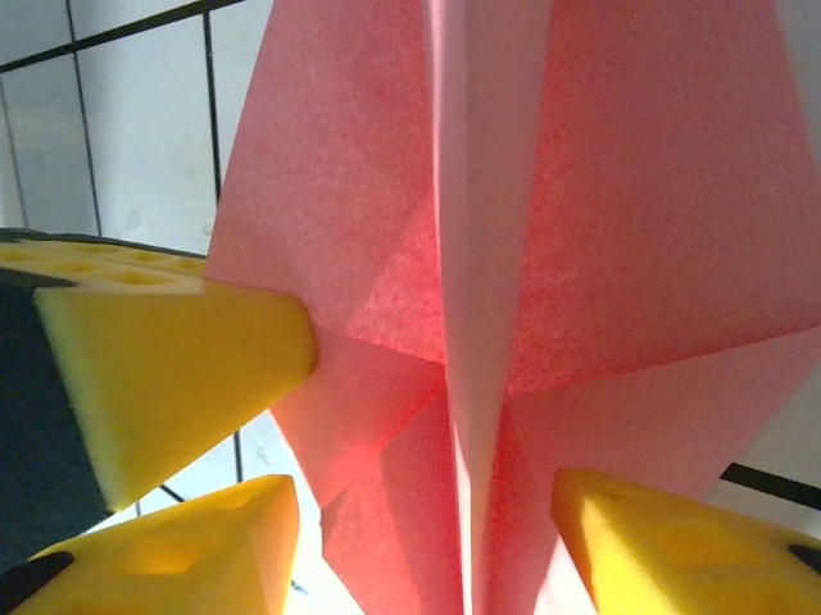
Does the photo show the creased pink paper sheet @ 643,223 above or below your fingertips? above
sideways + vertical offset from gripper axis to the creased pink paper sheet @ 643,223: 3 centimeters to the right and 5 centimeters up
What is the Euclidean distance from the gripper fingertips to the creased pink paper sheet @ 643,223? roughly 6 centimeters
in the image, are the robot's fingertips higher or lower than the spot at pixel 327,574 higher
